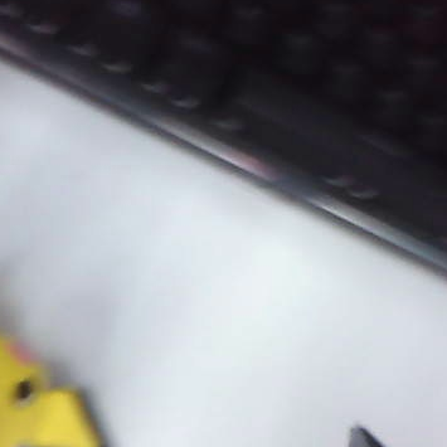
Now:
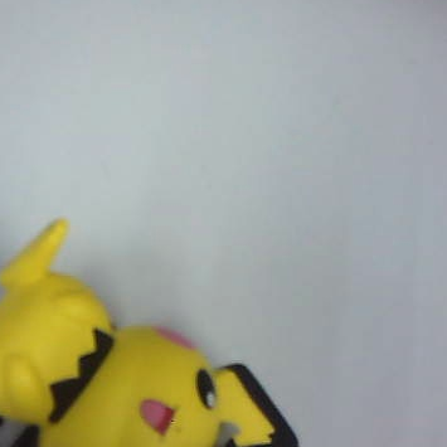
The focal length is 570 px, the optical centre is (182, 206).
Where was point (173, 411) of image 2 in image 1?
moved
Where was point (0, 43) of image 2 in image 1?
[334, 415]
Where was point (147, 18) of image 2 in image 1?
[414, 397]
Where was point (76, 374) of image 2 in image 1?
moved
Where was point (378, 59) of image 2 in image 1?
out of view
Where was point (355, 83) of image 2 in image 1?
out of view
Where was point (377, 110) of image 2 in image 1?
out of view
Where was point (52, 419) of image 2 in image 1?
on the gripper
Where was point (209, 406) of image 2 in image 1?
on the gripper
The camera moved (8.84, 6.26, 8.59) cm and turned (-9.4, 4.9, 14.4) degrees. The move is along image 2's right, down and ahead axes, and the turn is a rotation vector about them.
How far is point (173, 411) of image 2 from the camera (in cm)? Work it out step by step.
Match in image 1: it moved, so can't triangulate
Depth by eye: about 8.7 cm
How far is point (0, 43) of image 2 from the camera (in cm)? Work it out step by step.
Match in image 1: (334, 415)
Lens distortion: small
Without the rotation = (334, 415) rotated by (9.4, -4.9, -14.4) degrees = (311, 277)
Parallax in x = 311 - 0 = 311 px
Pixels from centre = 311 - 182 = 129 px
Depth = (focal length * move right - pixels from centre * move ahead) / parallax = (570 * 8.84 - 129 * 8.59) / 311 = (5038.8 - 1108.11) / 311 = 3930.69 / 311 = 12.6 cm
